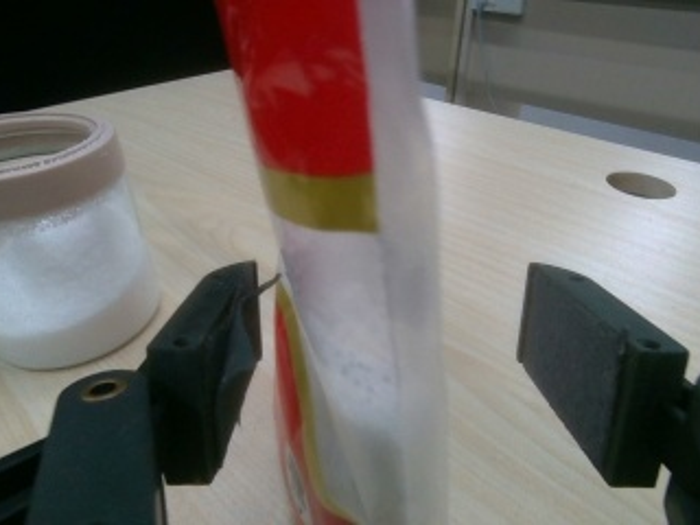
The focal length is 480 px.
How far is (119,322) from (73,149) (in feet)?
0.26

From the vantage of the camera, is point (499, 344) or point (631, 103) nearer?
point (499, 344)

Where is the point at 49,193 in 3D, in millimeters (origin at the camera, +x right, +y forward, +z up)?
(-109, 171, 25)

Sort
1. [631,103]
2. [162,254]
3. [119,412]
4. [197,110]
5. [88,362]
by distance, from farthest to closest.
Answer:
[631,103], [197,110], [162,254], [88,362], [119,412]

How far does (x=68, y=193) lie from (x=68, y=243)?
2.1cm

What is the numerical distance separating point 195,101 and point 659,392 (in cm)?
57.4

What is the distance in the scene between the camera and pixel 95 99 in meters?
0.56

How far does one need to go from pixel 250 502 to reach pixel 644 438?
0.427 ft

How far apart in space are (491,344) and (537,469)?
63mm

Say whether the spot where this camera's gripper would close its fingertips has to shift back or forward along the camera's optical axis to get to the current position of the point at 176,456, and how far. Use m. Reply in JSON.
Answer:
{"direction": "back", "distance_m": 0.042}

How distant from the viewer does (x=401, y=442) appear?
78 millimetres

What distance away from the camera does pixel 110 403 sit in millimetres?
61

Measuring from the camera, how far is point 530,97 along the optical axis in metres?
1.40

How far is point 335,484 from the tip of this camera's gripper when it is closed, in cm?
4.3

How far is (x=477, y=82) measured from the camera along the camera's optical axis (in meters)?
1.50

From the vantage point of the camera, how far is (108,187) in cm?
19.2

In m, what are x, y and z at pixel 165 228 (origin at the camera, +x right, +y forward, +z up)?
(-0.123, 0.315, 0.023)

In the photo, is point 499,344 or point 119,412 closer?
point 119,412

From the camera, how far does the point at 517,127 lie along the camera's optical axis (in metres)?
0.47

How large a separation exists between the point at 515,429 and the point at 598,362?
120mm

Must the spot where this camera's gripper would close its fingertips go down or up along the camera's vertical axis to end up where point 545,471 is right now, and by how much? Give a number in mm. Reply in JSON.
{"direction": "down", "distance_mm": 67}

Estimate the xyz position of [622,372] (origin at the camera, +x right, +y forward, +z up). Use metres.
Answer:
(0.040, 0.070, -0.016)

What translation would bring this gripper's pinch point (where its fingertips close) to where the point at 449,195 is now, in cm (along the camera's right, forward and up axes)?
(6.4, 23.6, 5.5)

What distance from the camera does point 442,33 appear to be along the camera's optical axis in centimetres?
152.1

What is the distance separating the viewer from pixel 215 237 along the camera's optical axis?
0.30 m

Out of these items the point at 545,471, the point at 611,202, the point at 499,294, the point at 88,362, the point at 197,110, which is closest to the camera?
the point at 545,471

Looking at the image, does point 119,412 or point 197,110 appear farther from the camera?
point 197,110
